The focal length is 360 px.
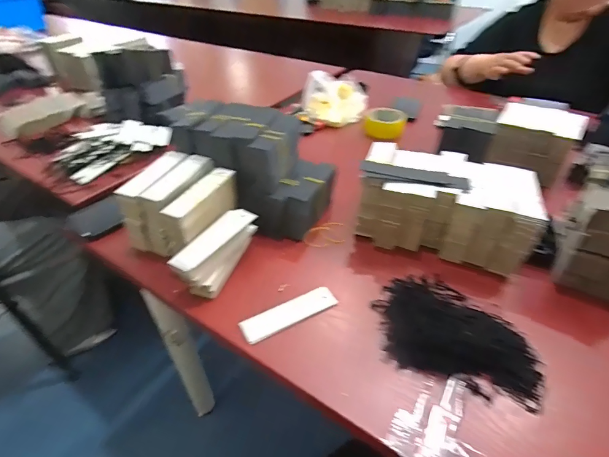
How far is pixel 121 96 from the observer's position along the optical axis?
895mm

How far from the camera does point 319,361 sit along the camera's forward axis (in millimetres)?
431

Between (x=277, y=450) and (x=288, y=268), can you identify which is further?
(x=277, y=450)

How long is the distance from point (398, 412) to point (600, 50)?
5.491ft

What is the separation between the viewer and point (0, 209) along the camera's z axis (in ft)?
3.500

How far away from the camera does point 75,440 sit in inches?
42.62

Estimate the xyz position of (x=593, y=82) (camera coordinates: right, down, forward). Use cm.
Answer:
(113.1, -57.5, 144.9)

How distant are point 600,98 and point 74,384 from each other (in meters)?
2.200

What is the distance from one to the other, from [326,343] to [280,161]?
27.8cm

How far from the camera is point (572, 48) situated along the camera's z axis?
1.437 meters

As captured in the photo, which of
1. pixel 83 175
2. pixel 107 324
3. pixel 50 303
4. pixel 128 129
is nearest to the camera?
pixel 83 175

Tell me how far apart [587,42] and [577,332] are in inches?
55.51

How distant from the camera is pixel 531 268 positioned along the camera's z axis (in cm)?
57.9

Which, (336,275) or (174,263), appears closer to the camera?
(174,263)

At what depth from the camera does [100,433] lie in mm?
1112

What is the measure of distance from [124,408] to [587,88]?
209.1 cm

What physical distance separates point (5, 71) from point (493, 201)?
62.30 inches

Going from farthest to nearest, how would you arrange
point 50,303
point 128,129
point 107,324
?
point 107,324, point 50,303, point 128,129

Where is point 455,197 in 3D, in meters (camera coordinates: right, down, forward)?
(0.211, -0.044, 0.510)

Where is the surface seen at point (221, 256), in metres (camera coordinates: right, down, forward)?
(-0.114, 0.038, 0.484)

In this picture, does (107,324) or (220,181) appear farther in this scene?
(107,324)

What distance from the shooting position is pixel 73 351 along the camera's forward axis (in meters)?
1.260

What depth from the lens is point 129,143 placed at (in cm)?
74.5
